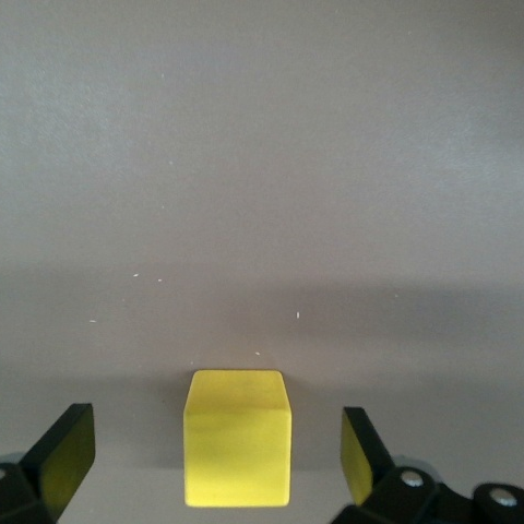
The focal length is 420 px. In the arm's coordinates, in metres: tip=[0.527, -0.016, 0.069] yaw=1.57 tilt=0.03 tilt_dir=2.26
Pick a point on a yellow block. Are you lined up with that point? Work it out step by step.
Yellow block: at (238, 417)
Going straight down, the gripper lands at: (226, 358)
Error right in the image: about 0.006 m
Error up in the image: about -0.010 m
Image right, in the arm's axes = (cos(yaw), sin(yaw)) = (cos(1.57), sin(1.57)) = (0.001, 1.000)
Image up, in the arm's axes = (-sin(yaw), cos(yaw)) = (-1.000, 0.001)
Move = error right * image right + error up * image up = 0.006 * (0.001, 1.000) + (-0.010) * (-1.000, 0.001) = (0.010, 0.006) m
Target = tip + move = (0.527, -0.016) + (0.010, 0.006) = (0.537, -0.010) m
Length of the move = sqrt(0.010^2 + 0.006^2) = 0.012 m
Lined up (within 0.02 m)? 0.012 < 0.02, so yes
